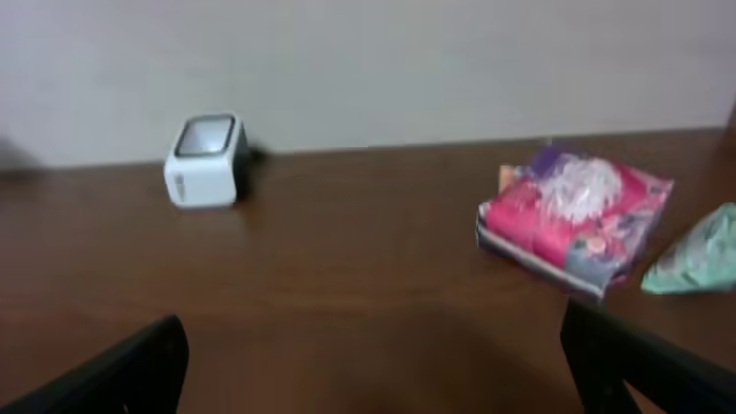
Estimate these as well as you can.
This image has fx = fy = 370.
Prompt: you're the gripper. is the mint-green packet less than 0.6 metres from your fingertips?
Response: yep

